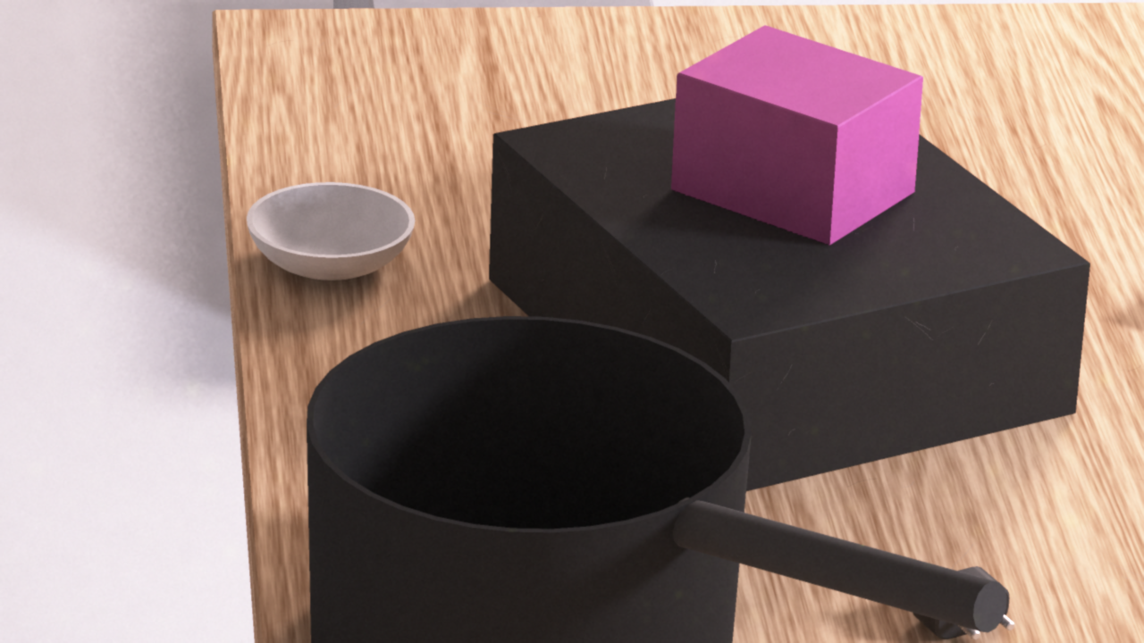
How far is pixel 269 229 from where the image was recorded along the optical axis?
2465mm

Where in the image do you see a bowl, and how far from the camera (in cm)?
(330,229), 248.2 cm

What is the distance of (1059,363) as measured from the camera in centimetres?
231.9

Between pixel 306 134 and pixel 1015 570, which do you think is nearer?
pixel 1015 570

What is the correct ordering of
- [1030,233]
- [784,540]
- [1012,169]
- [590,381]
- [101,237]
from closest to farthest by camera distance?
[784,540]
[590,381]
[1030,233]
[1012,169]
[101,237]

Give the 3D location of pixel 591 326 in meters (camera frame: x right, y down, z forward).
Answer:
(0.009, 0.002, 2.160)

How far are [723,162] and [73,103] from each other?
7.624 ft

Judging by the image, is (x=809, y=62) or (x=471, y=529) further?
(x=809, y=62)

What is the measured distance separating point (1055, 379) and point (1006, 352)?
39 mm

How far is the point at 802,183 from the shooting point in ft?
7.55

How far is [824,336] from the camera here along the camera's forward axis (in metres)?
2.24

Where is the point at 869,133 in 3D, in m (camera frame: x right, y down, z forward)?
(0.148, -0.094, 2.302)

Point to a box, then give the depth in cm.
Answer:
(796, 133), 229.1 cm

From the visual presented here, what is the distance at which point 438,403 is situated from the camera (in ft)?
7.13

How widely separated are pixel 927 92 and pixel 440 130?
0.29 meters

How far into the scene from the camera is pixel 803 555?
6.446ft

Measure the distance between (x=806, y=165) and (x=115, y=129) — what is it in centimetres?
230.4

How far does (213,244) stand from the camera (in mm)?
4314

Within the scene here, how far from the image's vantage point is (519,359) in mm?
2173
